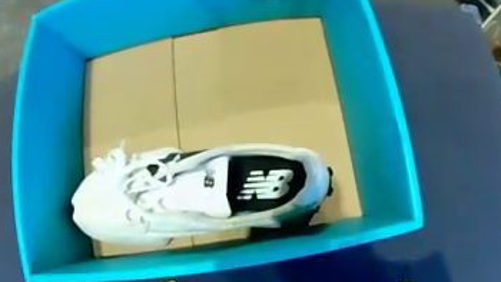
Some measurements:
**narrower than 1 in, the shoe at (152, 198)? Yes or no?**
no

